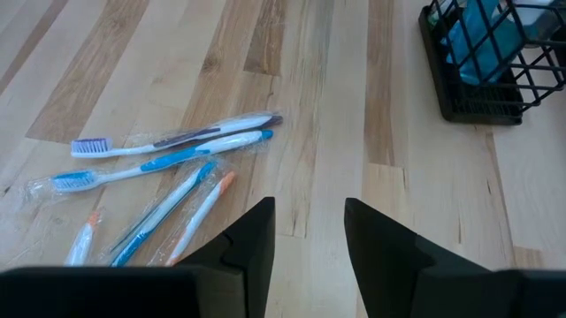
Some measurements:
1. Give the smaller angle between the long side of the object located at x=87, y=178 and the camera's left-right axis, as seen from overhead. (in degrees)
19°
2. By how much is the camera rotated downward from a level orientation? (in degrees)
65°
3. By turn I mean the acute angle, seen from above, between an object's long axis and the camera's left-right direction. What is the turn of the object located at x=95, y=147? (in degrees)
16°
